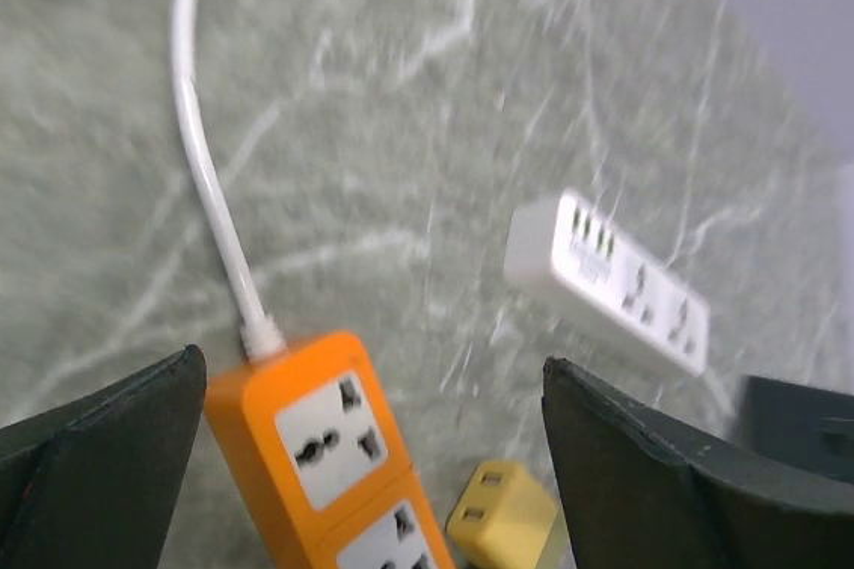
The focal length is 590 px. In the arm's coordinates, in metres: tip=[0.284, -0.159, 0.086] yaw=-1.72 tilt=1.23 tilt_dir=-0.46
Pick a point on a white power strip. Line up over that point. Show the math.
White power strip: pixel (607, 279)
Where the gripper would land: (281, 378)
Gap right in the picture ≈ 0.184 m
Gap up in the picture ≈ 0.064 m
Picture right, in the arm's axes = (cos(yaw), sin(yaw)) = (cos(-1.72), sin(-1.72)) = (-0.149, -0.989)
Picture up, in the arm's axes = (-sin(yaw), cos(yaw)) = (0.989, -0.149)
Move = gap right · picture right + gap up · picture up = 0.184 · (-0.149, -0.989) + 0.064 · (0.989, -0.149) = (0.036, -0.192) m
Goal = tip + move = (0.284, -0.159) + (0.036, -0.192) = (0.320, -0.351) m
Length of the move = √(0.036² + (-0.192)²) = 0.195 m
Lined up before the move (within 0.02 m)? 0.195 ≥ 0.02, so no
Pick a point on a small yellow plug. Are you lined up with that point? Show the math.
Small yellow plug: pixel (506, 512)
Where the gripper would land: (281, 378)
Gap right in the picture ≈ 0.112 m
Gap up in the picture ≈ -0.047 m
Picture right, in the arm's axes = (cos(yaw), sin(yaw)) = (cos(-1.72), sin(-1.72)) = (-0.149, -0.989)
Picture up, in the arm's axes = (-sin(yaw), cos(yaw)) = (0.989, -0.149)
Move = gap right · picture right + gap up · picture up = 0.112 · (-0.149, -0.989) + (-0.047) · (0.989, -0.149) = (-0.063, -0.104) m
Goal = tip + move = (0.284, -0.159) + (-0.063, -0.104) = (0.221, -0.263) m
Length of the move = √((-0.063)² + (-0.104)²) = 0.122 m
Lined up (within 0.02 m)? 0.122 ≥ 0.02, so no
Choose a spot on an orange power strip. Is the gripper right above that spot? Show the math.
Orange power strip: pixel (352, 512)
Where the gripper would land: (281, 378)
Gap right in the picture ≈ 0.029 m
Gap up in the picture ≈ -0.041 m
Picture right, in the arm's axes = (cos(yaw), sin(yaw)) = (cos(-1.72), sin(-1.72)) = (-0.149, -0.989)
Picture up, in the arm's axes = (-sin(yaw), cos(yaw)) = (0.989, -0.149)
Move = gap right · picture right + gap up · picture up = 0.029 · (-0.149, -0.989) + (-0.041) · (0.989, -0.149) = (-0.045, -0.023) m
Goal = tip + move = (0.284, -0.159) + (-0.045, -0.023) = (0.239, -0.182) m
Length of the move = √((-0.045)² + (-0.023)²) = 0.051 m
Lined up (within 0.02 m)? 0.051 ≥ 0.02, so no
